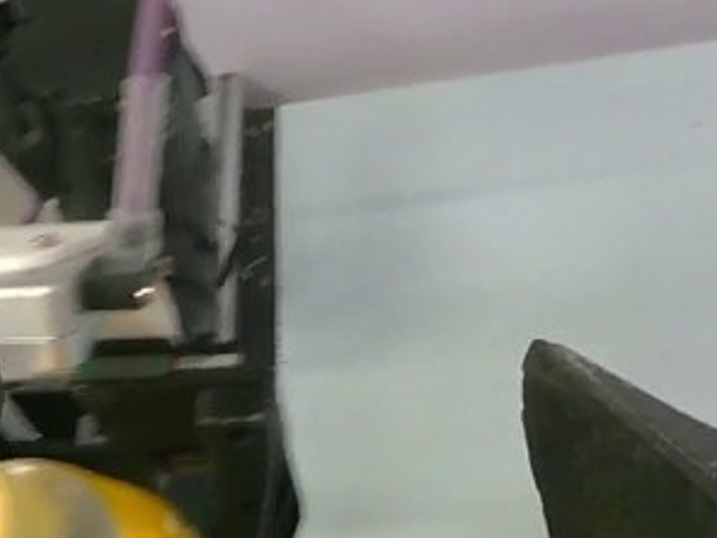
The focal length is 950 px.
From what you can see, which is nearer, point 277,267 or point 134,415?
point 134,415

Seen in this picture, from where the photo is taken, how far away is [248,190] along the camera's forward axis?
0.76 metres

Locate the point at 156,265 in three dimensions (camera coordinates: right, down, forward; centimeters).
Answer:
(-5.6, -0.1, 25.8)

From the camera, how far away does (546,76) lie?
2.669 feet

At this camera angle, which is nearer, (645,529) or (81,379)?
(645,529)

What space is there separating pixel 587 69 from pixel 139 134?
24.86 inches

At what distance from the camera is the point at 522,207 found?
70.9 cm

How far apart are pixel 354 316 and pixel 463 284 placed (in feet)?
0.26

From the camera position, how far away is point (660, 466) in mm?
100

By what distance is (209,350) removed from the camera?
11.55 inches

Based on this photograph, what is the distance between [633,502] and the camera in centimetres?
10.8

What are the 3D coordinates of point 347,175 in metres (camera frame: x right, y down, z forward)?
(-0.010, -0.075, 0.760)

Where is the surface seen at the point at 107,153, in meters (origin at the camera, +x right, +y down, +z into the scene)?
(-0.083, -0.038, 0.305)

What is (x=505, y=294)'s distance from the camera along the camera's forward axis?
65.3 cm

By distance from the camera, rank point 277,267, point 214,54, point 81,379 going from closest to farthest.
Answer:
point 81,379
point 277,267
point 214,54

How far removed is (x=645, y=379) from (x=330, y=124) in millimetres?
349

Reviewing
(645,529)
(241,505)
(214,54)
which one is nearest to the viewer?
(645,529)

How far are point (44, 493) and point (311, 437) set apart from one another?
1.293 ft

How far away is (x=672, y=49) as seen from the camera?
2.680ft

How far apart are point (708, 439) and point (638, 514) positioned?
1.1 cm

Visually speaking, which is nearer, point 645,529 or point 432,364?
point 645,529

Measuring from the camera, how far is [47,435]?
300 millimetres

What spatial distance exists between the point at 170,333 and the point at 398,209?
17.59 inches
